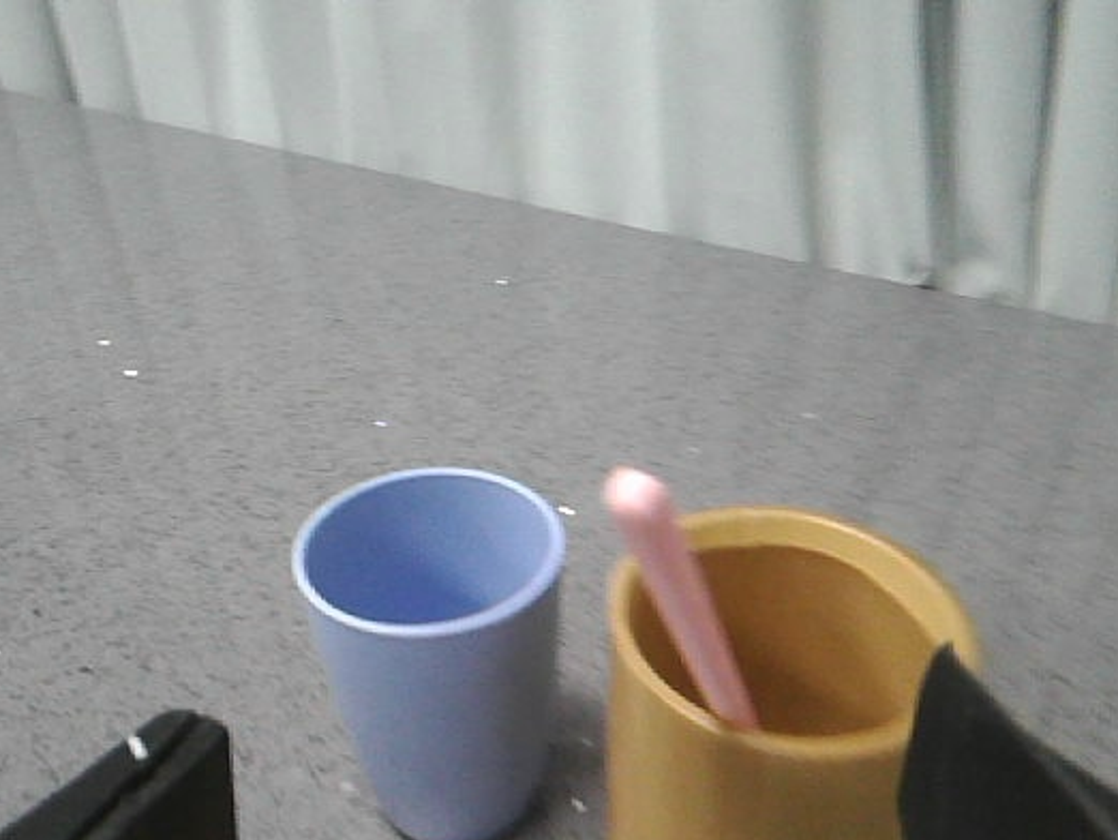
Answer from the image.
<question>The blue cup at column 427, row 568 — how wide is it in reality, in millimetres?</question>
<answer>70 millimetres.</answer>
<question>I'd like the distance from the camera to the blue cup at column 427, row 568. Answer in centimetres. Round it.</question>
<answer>35 centimetres.</answer>
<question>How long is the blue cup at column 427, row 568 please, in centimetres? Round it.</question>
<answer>12 centimetres.</answer>
